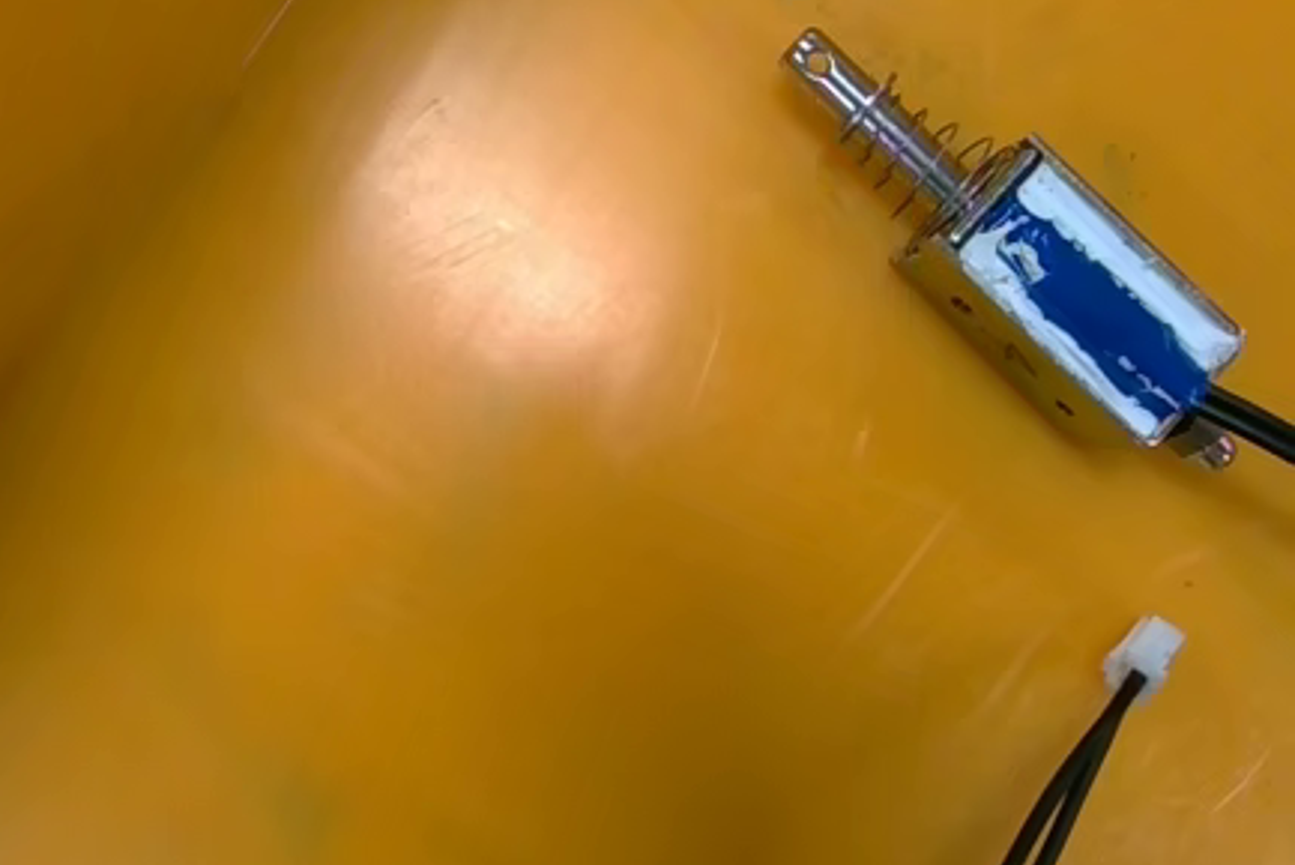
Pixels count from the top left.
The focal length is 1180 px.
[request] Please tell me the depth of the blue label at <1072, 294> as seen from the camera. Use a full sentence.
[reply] In camera coordinates, the blue label at <1072, 294> has a depth of 11.3 cm.
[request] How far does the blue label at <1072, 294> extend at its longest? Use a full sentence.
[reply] The estimate for the length of the blue label at <1072, 294> is 2.7 cm.
